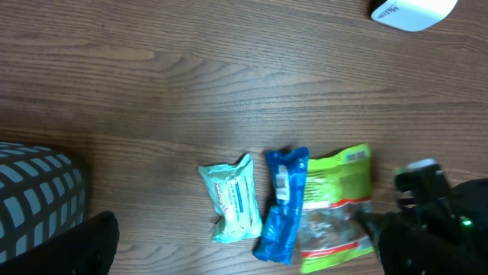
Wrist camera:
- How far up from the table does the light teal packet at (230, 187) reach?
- 4.0 centimeters
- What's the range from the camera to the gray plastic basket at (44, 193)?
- 21.9 centimeters
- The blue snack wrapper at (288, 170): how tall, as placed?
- 4.9 centimeters
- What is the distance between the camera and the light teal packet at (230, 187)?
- 33.9 centimeters
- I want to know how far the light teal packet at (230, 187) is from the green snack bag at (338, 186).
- 17.1 centimeters
